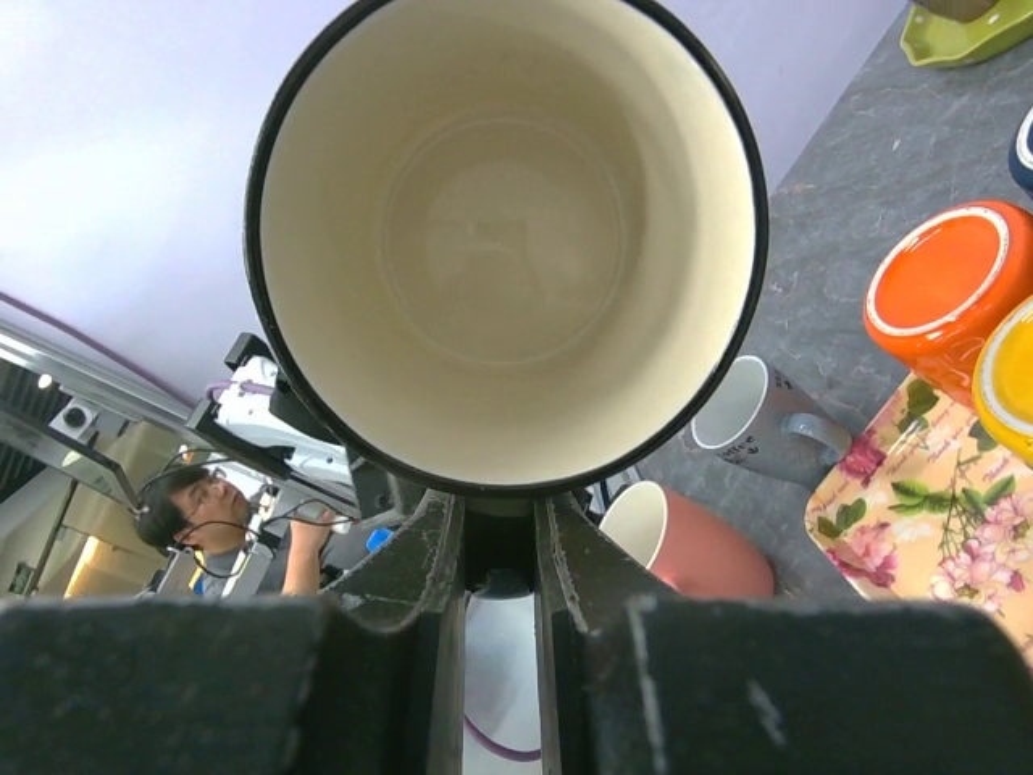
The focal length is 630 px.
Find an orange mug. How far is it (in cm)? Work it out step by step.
Pixel: (956, 275)
Edge pixels: (908, 367), (997, 202)
Span in the image = sqrt((997 - 908)**2 + (367 - 202)**2) = 187 px
Physical span ~ 8.2 cm
Depth = focal length * physical span / span in the image = 630 * 8.2 / 187 = 27.6 cm
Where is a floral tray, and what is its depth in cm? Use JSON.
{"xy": [924, 512], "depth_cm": 34.4}
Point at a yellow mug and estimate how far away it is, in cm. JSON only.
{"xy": [1003, 386], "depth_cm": 24.3}
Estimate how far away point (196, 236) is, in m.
0.728
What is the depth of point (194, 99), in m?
0.666
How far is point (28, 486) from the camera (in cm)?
356.3
